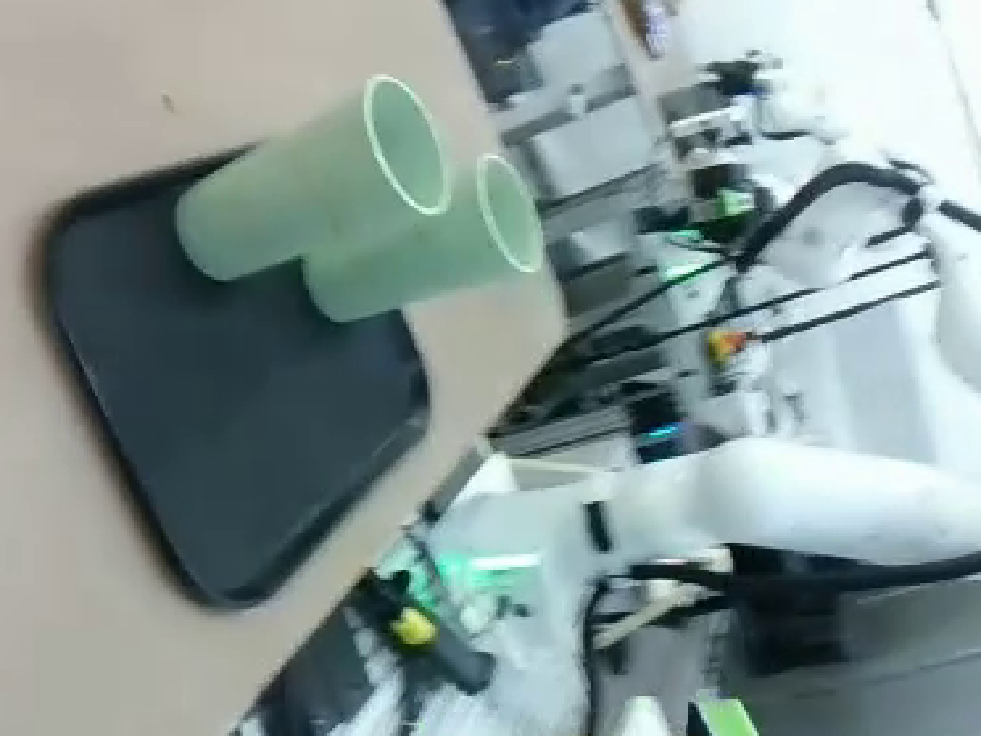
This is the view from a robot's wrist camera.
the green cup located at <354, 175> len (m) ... 0.171
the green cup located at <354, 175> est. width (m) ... 0.071
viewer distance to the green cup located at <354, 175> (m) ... 0.514
